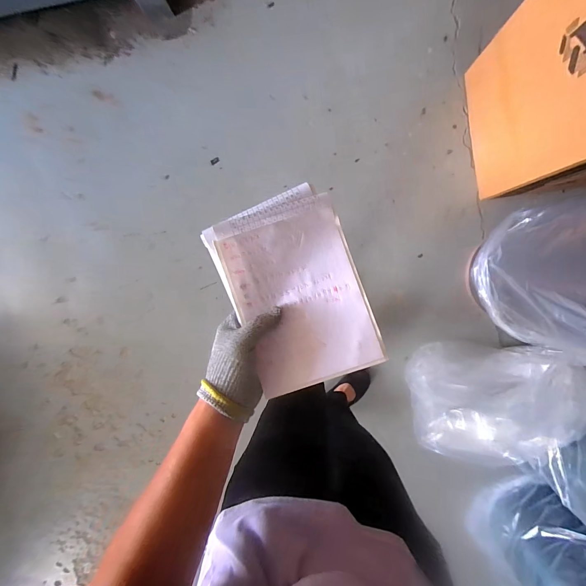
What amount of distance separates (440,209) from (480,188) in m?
0.130

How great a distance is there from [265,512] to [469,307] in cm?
94.0

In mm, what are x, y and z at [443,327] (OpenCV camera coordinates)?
(511, 118, 1094)

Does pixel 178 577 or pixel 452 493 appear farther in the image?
pixel 452 493

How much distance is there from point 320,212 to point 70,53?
114.2cm

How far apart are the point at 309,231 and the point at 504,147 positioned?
33.03 inches

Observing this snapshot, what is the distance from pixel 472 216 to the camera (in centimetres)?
104.6

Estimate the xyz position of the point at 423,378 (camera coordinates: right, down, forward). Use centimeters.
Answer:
(40.4, 26.7, 100.2)

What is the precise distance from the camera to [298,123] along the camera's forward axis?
3.482ft

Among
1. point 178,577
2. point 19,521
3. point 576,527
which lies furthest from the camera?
point 19,521

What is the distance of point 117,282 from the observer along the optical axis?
3.557ft

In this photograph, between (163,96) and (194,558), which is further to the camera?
(163,96)

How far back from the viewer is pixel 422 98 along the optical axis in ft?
3.331

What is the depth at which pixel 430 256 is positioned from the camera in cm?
109.0

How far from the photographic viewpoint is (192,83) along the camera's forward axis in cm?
105.3

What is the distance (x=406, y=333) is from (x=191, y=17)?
1250 millimetres

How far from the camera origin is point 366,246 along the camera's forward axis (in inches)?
43.46

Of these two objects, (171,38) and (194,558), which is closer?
(194,558)

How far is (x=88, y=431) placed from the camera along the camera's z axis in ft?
3.527

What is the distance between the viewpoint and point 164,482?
31.1 cm

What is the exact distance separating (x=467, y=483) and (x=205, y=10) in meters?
1.766

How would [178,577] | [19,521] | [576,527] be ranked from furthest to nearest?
[19,521], [576,527], [178,577]

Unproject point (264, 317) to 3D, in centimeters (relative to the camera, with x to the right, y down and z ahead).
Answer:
(-3.1, 2.7, 34.9)
